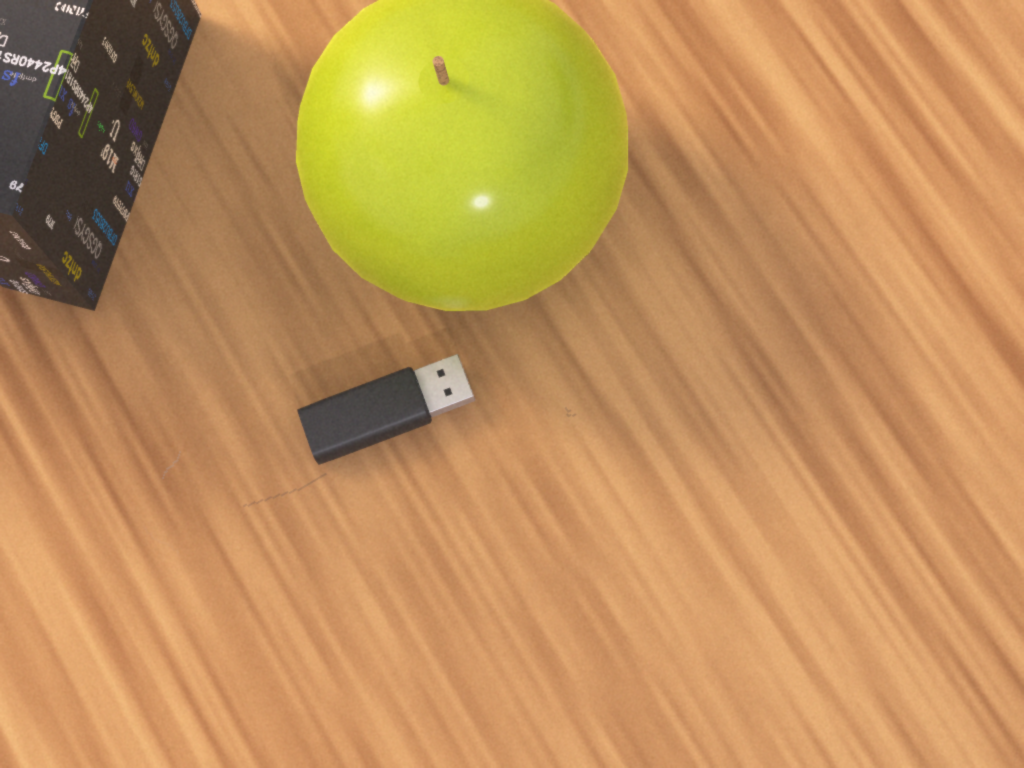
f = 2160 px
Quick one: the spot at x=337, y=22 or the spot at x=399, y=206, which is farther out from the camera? The spot at x=337, y=22.
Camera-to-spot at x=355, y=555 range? I'd say 53.6 centimetres.
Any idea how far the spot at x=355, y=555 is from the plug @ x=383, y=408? It comes to 3.7 centimetres.
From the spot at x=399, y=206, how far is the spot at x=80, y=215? The distance is about 9.2 centimetres.
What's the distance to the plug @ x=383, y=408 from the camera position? Looks like 53.6 centimetres.
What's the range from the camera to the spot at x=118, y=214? About 56.0 centimetres.
